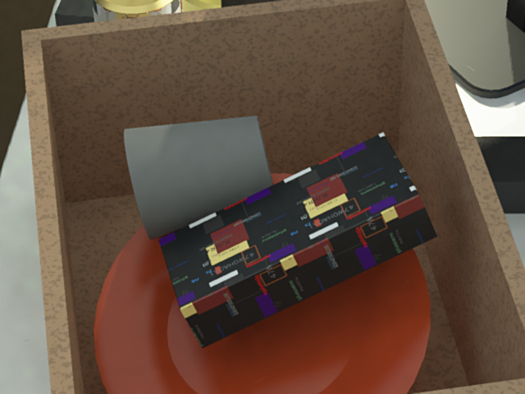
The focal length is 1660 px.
The depth of the box at pixel (294, 240) is 108.6 centimetres.
The cup at pixel (194, 170) appears at a camera distance of 112.8 centimetres.
The depth offset of the point at (93, 169) relative to the point at (159, 194) is 18.4 centimetres.
